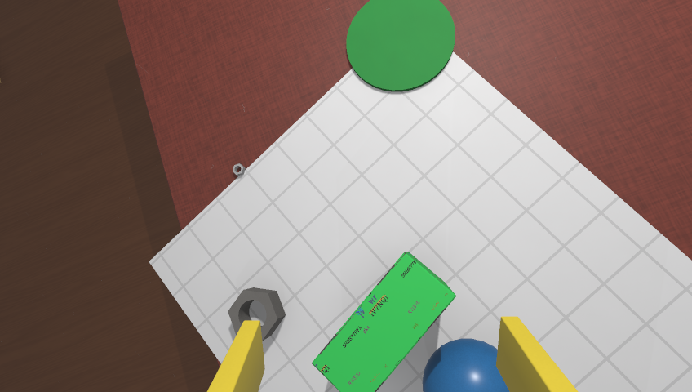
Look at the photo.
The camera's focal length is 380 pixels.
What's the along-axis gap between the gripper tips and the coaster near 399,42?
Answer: 236 millimetres
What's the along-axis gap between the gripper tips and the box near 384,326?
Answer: 60 millimetres
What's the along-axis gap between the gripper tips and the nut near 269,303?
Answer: 146 millimetres
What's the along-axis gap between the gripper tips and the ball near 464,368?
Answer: 75 millimetres
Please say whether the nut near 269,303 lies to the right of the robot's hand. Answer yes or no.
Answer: No
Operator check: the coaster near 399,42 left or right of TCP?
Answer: Right
